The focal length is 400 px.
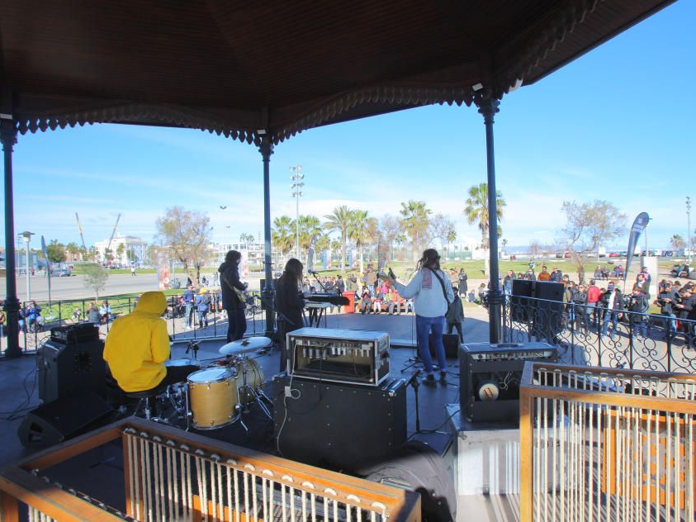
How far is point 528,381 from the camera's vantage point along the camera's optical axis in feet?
7.84

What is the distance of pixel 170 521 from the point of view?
198 cm

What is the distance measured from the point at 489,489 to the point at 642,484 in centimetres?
121

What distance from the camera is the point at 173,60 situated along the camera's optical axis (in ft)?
18.8

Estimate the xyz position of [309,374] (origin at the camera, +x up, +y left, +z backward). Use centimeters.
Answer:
(-101, 34, -352)

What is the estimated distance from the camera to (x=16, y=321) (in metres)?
7.50

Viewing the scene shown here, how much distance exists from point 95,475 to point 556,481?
370 cm

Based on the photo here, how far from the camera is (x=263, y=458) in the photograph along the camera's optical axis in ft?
4.85

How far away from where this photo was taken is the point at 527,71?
4795 mm

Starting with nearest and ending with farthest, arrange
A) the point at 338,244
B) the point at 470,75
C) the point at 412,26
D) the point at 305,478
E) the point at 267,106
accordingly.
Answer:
the point at 305,478
the point at 412,26
the point at 470,75
the point at 267,106
the point at 338,244

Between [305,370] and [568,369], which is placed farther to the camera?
[305,370]

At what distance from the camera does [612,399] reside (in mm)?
2014

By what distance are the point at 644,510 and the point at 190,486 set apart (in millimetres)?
3030

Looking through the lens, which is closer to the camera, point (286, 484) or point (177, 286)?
point (286, 484)

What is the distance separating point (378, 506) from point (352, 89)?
20.6 ft

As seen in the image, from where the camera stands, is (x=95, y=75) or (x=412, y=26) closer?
(x=412, y=26)

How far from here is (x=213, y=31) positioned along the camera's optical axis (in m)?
5.02

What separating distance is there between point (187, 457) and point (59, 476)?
8.99ft

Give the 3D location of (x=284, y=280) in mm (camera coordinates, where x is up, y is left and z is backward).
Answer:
(-268, 861, -5463)

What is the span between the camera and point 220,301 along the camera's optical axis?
17031 millimetres

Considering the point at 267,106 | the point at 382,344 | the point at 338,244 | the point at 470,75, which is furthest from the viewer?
the point at 338,244

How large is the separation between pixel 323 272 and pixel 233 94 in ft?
111

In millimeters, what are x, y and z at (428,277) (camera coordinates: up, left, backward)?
(-212, -1059, -5113)
